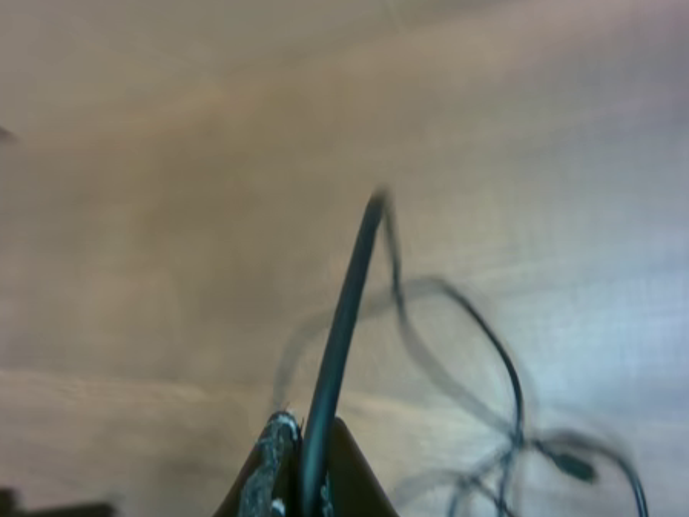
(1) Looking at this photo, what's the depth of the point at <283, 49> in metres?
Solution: Roughly 0.566 m
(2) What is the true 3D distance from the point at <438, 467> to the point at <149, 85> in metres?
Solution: Roughly 0.575 m
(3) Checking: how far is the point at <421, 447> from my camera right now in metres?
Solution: Roughly 0.386 m
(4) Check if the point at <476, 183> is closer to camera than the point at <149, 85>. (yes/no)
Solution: Yes
